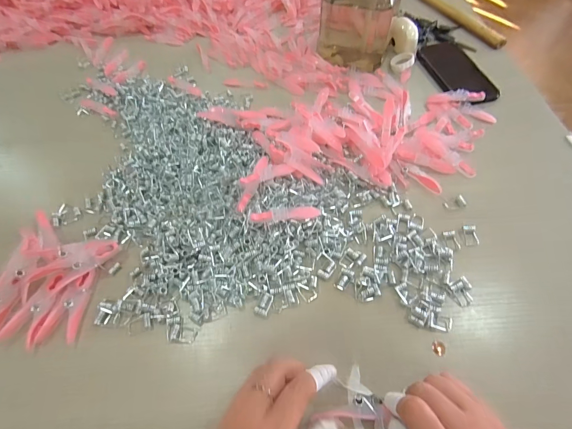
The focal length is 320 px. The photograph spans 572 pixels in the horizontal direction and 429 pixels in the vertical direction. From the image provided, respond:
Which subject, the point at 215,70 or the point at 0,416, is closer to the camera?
the point at 215,70

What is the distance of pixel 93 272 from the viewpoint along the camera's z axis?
34.5 centimetres

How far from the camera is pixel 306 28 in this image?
61.5 cm

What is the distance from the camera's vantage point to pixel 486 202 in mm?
514

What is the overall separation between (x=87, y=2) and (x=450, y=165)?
733 mm

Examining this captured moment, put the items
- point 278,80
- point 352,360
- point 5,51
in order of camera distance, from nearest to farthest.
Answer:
1. point 352,360
2. point 278,80
3. point 5,51

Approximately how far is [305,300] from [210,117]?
28.3cm

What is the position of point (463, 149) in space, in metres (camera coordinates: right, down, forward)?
(0.237, -0.087, 0.428)

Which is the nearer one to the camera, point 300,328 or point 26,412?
point 300,328

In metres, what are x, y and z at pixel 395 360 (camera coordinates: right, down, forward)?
(0.100, 0.133, 0.292)

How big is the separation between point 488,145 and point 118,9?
0.71 m

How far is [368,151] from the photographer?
40.6 cm

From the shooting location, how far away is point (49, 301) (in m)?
0.32

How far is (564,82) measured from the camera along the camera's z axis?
1588 mm

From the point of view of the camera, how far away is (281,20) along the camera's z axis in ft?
2.07

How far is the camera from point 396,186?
0.40m

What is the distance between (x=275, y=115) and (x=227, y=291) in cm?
27.2

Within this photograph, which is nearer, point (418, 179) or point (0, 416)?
point (418, 179)

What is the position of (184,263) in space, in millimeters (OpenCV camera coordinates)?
(-107, 52, 341)

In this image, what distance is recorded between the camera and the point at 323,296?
326 mm

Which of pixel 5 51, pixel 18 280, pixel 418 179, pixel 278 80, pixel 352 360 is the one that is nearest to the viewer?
pixel 352 360

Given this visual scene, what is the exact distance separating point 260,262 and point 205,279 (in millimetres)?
59

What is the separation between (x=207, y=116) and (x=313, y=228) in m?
0.23
